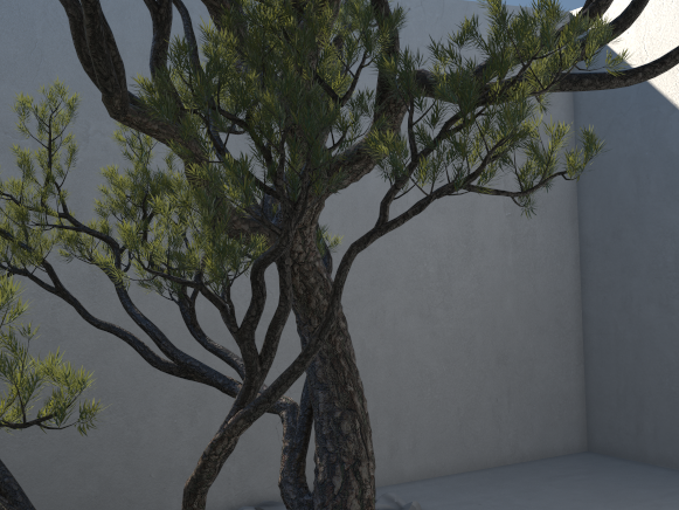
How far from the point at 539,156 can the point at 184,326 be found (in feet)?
12.2

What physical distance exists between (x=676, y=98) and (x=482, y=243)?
1.37m

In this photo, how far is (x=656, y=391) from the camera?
582 centimetres

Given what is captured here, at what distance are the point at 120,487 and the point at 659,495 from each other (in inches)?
106

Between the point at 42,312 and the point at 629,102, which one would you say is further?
the point at 629,102

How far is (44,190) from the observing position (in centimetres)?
265

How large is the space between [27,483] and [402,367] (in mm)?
2057

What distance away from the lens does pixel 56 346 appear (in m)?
4.98

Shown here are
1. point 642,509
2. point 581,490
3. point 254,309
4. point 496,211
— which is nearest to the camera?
point 254,309

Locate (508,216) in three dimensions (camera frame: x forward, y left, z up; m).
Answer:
(6.15, -1.02, 0.23)

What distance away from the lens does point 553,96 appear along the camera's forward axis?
6.33m

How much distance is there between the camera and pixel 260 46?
1804mm

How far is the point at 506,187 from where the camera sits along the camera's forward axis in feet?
20.2

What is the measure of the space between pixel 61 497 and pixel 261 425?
104cm

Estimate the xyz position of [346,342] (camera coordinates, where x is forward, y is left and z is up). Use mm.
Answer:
(2434, -17, -205)

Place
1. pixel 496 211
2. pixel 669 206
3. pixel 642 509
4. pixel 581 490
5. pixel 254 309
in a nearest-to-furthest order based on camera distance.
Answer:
1. pixel 254 309
2. pixel 642 509
3. pixel 581 490
4. pixel 669 206
5. pixel 496 211

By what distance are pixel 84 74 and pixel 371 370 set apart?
2.14m

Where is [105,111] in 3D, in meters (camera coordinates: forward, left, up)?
(5.11, 1.12, 0.69)

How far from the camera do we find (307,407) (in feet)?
8.12

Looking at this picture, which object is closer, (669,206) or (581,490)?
(581,490)

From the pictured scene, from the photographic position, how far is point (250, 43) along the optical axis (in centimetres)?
180

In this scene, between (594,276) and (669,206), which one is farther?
(594,276)

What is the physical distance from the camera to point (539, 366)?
623 centimetres
